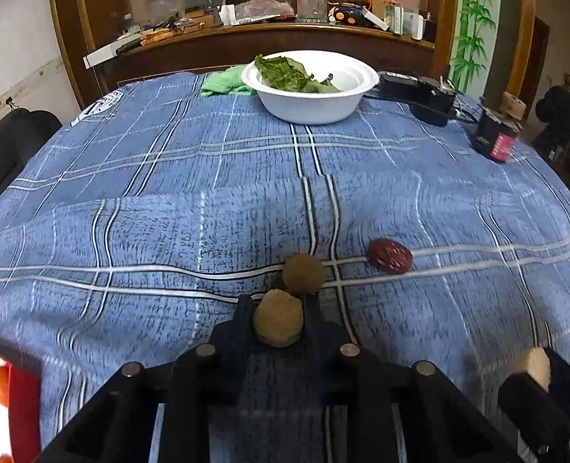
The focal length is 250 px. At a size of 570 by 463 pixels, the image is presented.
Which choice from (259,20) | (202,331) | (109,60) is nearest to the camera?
(202,331)

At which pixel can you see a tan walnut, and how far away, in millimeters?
(278,321), 99 millimeters

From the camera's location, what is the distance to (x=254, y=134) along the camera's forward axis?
235mm

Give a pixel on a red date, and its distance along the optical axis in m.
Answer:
(390,255), 0.132 m

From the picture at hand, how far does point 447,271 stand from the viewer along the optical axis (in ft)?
0.440

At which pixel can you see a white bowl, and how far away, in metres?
[309,104], 0.212 metres

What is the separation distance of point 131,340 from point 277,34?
0.651 m

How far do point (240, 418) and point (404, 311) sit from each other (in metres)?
0.099

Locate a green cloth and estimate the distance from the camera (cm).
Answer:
(223, 84), 31.6 cm

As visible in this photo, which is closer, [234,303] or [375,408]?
[375,408]

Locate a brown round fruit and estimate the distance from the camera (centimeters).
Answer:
[304,274], 11.9 centimeters

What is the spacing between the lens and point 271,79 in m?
0.238

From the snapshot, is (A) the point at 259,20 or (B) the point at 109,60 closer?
(A) the point at 259,20

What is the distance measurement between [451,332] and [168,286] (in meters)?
0.163

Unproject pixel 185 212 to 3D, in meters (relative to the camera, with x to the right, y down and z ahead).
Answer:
(-0.069, -0.014, 0.166)

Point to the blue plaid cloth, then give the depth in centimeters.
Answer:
[158, 214], 16.5 centimeters

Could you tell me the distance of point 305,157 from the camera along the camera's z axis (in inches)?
8.13

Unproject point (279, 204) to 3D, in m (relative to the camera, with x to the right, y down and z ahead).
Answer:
(-0.004, -0.018, 0.167)

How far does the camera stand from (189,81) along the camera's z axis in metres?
0.369

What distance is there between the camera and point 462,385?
90mm

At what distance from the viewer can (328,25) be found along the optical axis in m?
0.443

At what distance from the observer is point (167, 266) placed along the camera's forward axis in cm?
13.8

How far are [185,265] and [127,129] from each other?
0.853ft
